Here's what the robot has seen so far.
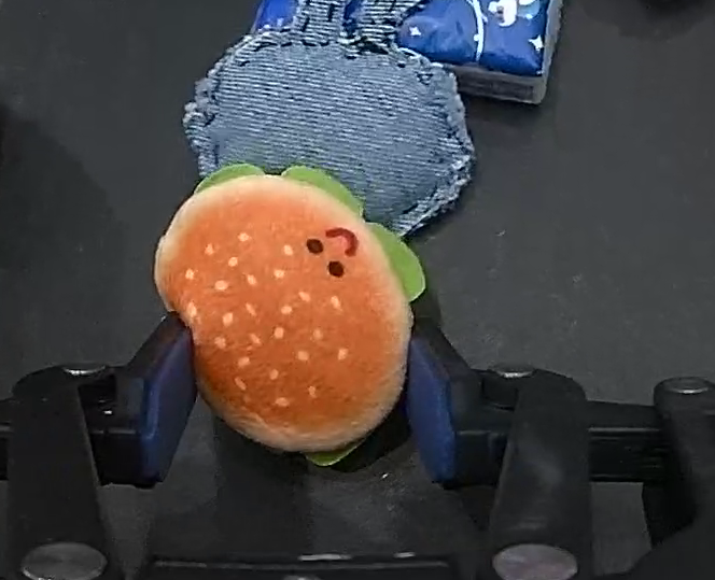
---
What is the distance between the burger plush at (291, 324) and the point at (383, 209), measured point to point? Around 5.6 cm
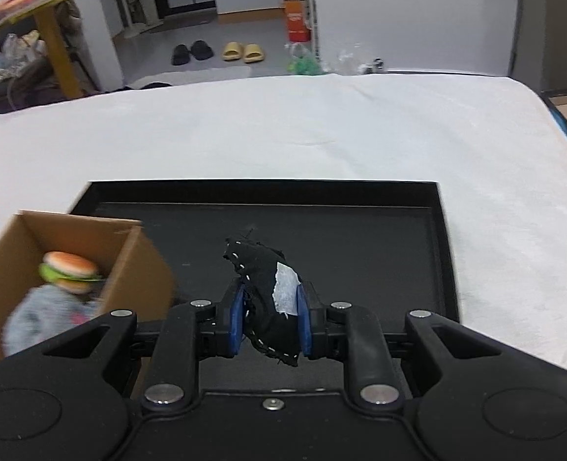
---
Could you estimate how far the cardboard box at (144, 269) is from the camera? Around 26.0 cm
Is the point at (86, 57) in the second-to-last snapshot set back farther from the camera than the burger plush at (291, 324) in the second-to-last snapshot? Yes
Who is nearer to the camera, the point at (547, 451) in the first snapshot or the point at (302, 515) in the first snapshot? The point at (547, 451) in the first snapshot
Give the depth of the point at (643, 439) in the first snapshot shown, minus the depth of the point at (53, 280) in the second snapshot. -17.5 cm
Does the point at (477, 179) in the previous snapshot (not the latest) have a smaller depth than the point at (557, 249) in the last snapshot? Yes
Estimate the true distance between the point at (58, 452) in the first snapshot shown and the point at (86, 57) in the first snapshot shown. Around 17.1 cm
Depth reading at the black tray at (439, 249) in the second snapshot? Around 32.7 cm
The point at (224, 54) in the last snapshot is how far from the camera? Around 188.2 cm
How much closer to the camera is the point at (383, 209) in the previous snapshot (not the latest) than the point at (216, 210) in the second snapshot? 22.5 cm
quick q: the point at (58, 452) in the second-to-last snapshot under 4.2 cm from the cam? No
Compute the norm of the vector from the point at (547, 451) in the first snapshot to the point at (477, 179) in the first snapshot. Around 11.3 cm
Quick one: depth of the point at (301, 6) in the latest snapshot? Around 183.4 cm
